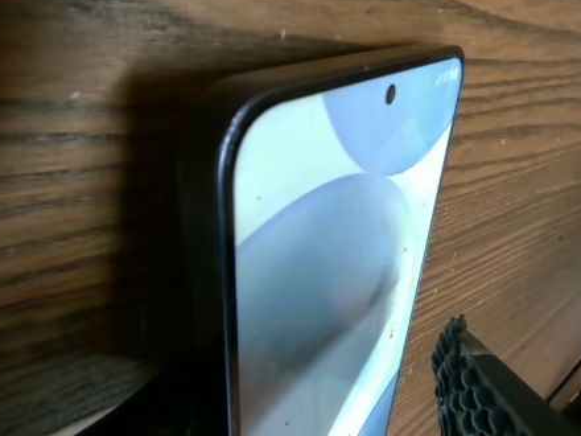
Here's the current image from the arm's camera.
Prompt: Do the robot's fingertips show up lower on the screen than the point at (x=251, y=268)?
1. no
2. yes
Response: 2

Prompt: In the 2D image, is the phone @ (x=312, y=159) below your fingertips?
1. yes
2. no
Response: 2

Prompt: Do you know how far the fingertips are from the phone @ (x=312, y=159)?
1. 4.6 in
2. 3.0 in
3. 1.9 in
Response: 3

